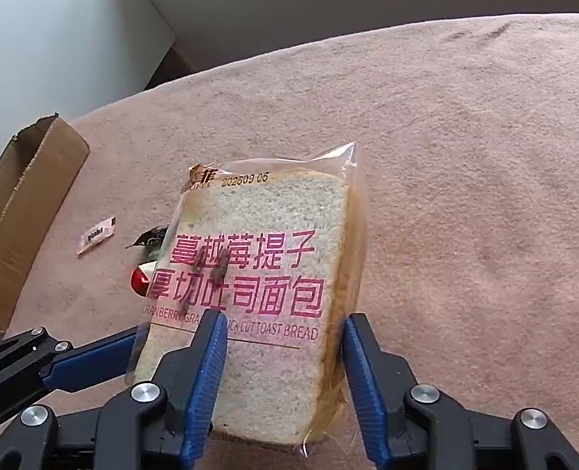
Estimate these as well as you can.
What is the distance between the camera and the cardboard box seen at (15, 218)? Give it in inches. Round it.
13 inches
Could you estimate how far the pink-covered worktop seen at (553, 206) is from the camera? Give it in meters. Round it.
0.16 meters
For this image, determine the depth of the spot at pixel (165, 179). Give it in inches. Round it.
12 inches
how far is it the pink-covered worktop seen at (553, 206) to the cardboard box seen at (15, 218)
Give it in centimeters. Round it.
45 centimeters
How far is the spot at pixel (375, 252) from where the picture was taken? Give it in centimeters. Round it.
20 centimeters
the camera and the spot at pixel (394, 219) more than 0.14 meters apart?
yes
